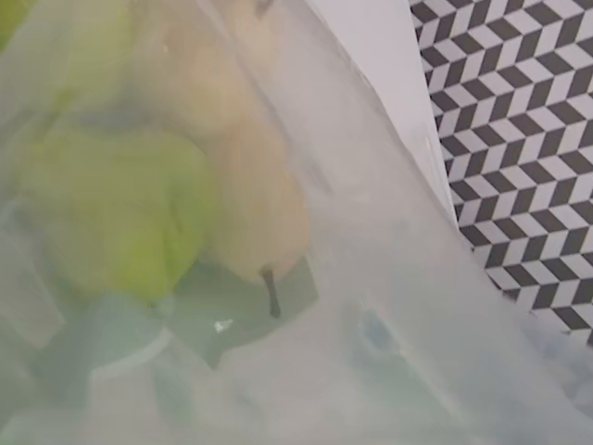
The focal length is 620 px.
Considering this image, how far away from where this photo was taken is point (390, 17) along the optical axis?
677mm

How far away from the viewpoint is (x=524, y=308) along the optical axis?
0.75m

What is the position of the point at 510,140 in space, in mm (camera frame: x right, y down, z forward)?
(222, -85, 714)

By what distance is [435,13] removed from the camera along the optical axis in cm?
72.3

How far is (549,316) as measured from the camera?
0.74 metres

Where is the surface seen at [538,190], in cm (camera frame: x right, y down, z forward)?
(24.7, -3.4, 71.0)

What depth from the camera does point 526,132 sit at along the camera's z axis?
27.74 inches

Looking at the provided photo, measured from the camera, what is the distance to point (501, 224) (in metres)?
0.74

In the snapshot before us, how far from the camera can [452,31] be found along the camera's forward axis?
718 millimetres

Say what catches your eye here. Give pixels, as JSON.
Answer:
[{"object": "pears", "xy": [119, 204]}]

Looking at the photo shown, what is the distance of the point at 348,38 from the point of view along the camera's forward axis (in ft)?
1.91
